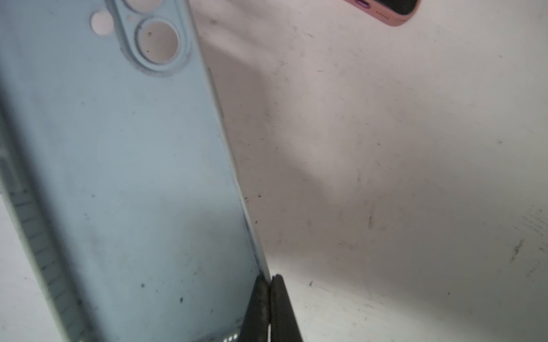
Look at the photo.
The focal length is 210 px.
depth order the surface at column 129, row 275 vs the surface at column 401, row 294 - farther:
surface at column 401, row 294
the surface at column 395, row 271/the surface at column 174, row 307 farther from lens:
surface at column 395, row 271
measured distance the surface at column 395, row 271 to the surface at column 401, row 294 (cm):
1.7
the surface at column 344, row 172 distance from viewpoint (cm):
15.2
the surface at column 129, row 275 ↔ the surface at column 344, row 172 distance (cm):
13.1
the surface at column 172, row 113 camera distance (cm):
8.4
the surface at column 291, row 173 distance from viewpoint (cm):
14.6
